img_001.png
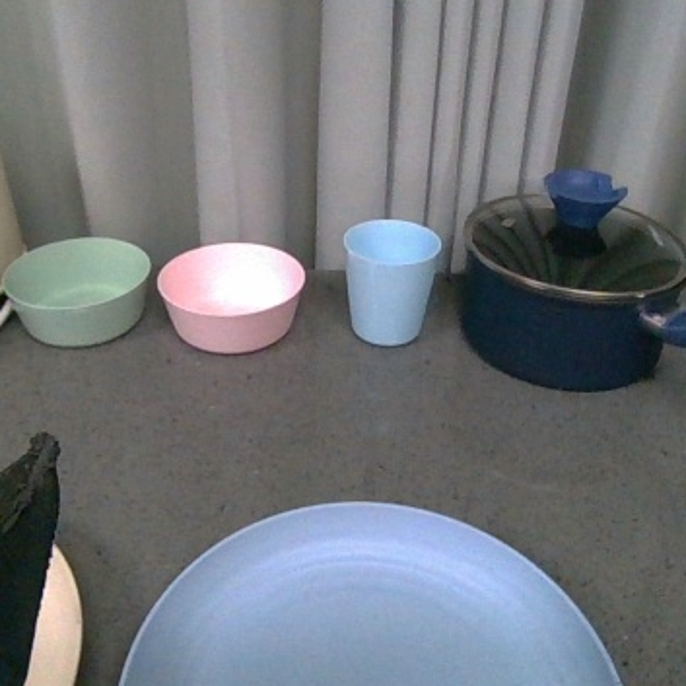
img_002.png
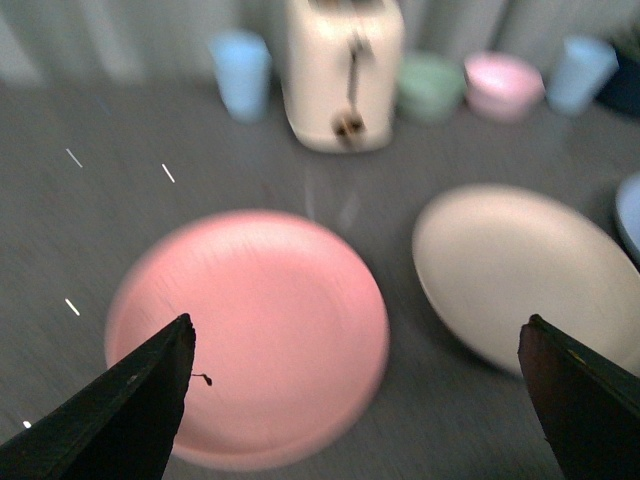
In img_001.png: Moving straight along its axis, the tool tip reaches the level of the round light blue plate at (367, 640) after 170 millimeters.
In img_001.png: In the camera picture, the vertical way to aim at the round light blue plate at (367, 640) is down.
